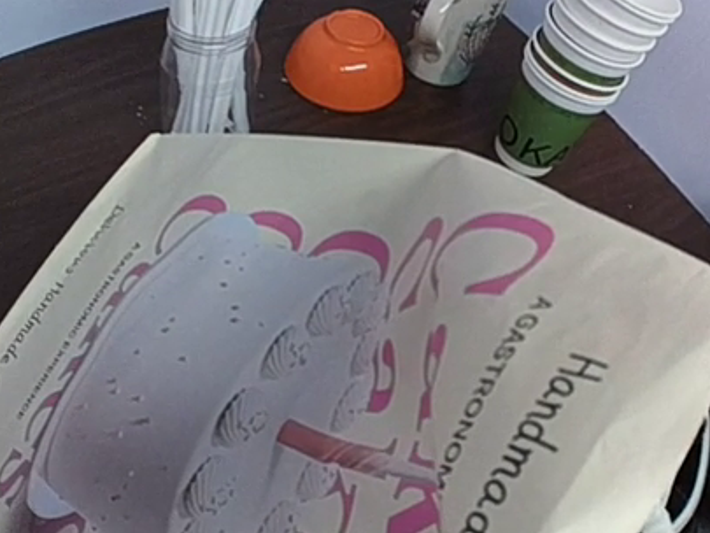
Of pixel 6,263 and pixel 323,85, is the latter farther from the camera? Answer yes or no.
yes

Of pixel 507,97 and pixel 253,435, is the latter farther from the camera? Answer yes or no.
no

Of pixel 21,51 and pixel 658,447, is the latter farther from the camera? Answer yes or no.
no

